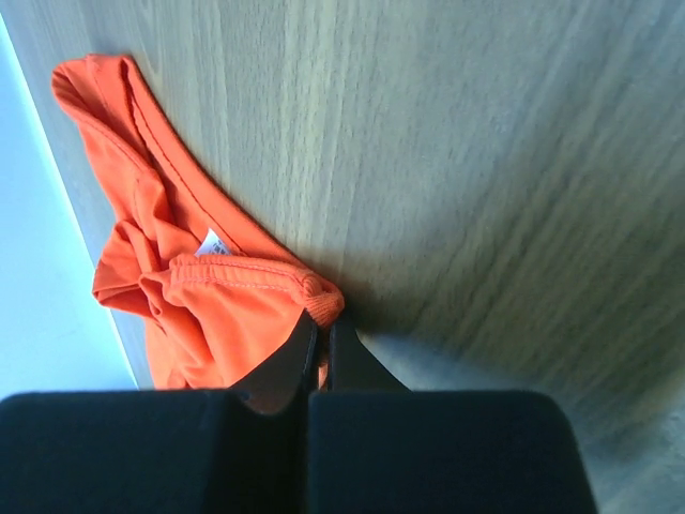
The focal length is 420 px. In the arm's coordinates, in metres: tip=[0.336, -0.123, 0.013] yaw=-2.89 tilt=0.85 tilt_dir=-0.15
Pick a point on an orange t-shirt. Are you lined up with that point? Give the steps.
Orange t-shirt: at (217, 311)
Where the gripper would land, going straight down: (338, 308)
Gap right in the image: about -0.059 m
Gap up in the image: about -0.025 m
Image right, in the arm's axes = (cos(yaw), sin(yaw)) = (cos(-2.89), sin(-2.89)) = (-0.969, -0.249)
Image up, in the arm's axes = (-sin(yaw), cos(yaw)) = (0.249, -0.969)
Move = gap right * image right + gap up * image up = -0.059 * (-0.969, -0.249) + (-0.025) * (0.249, -0.969) = (0.051, 0.039) m
Goal = tip + move = (0.336, -0.123) + (0.051, 0.039) = (0.387, -0.084) m
Length of the move = sqrt(0.051^2 + 0.039^2) = 0.064 m
Lined up (within 0.02 m)? 0.064 >= 0.02, so no
